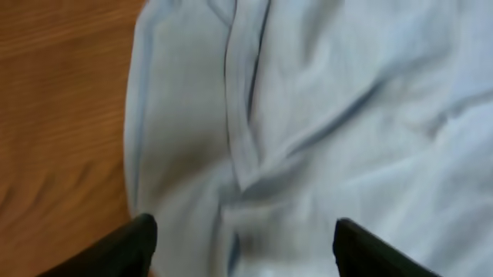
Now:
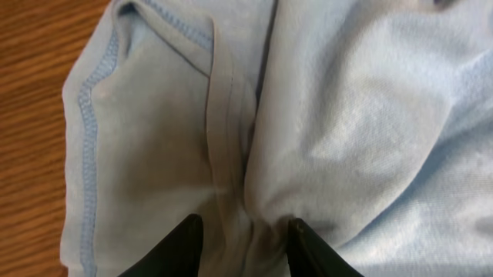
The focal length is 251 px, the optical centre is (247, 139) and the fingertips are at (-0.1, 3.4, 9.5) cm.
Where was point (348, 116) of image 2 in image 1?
[322, 56]
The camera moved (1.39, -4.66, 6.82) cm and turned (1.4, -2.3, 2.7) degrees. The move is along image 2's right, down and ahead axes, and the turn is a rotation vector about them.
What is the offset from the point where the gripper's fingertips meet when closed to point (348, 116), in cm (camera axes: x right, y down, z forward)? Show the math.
In image 1: (322, 56)
Lens distortion: small
With the camera's turn undone = (322, 56) rotated by (-1.4, 2.3, -2.7) degrees = (329, 58)
Shift in y = 58 - 116 = -58 px
Pixels from centre = 58 - 139 = -81 px
Depth = (focal length * move down - pixels from centre * move ahead) / shift = (251 * (-4.66) - (-81) * 6.82) / (-58) = (-1169.66 - (-552.42)) / (-58) = -617.24 / (-58) = 10.6 cm
Right of the camera = (x - centre x) * depth / focal length = (348 - 247) * 10.6 / 251 = 4.3 cm
Down from the camera = (y - centre y) * depth / focal length = (116 - 139) * 10.6 / 251 = -1.0 cm
Offset = (right, down, depth) - fingertips = (4.3, -1.0, 10.6) - (-0.1, 3.4, 9.5) = (4.4, -4.4, 1.1) cm
Between the fingers? no
